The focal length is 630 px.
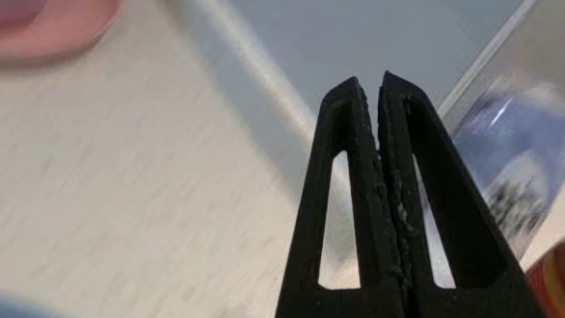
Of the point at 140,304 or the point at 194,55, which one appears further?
the point at 194,55

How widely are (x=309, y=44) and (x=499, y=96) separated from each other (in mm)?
133

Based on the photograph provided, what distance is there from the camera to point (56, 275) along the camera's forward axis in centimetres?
34.6

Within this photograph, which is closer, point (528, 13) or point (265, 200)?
point (528, 13)

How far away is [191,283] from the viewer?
1.239 ft

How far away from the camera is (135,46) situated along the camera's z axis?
20.10 inches

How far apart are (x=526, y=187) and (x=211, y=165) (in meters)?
0.215

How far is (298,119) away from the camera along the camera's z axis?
1.479 ft

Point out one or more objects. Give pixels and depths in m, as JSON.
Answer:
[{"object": "blue-white bag", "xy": [514, 160], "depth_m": 0.397}]

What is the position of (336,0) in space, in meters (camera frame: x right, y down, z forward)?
(0.034, -0.104, 0.406)

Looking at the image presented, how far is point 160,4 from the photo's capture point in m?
0.540

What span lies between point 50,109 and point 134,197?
0.085m

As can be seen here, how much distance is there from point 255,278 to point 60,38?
0.701ft

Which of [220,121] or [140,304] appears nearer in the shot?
[140,304]

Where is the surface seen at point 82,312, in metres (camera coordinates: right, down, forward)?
(-0.103, 0.078, 0.337)

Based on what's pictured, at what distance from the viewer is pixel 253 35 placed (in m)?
0.477

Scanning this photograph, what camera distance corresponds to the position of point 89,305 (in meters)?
0.341

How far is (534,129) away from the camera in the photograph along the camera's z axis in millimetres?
405
